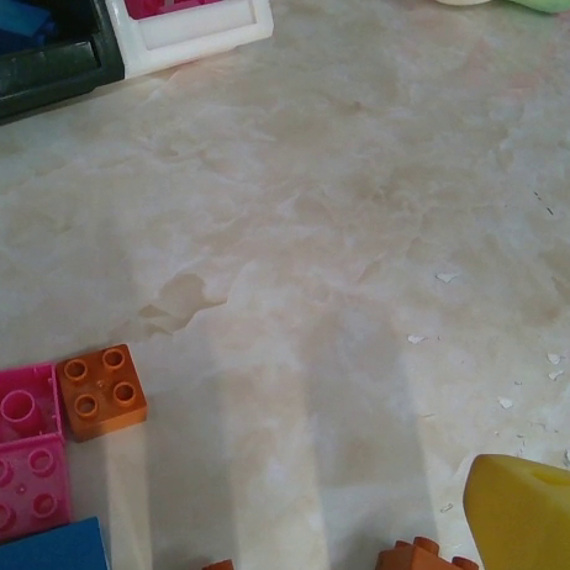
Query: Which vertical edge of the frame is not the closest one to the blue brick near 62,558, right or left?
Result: right
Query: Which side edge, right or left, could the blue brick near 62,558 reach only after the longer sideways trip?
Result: right
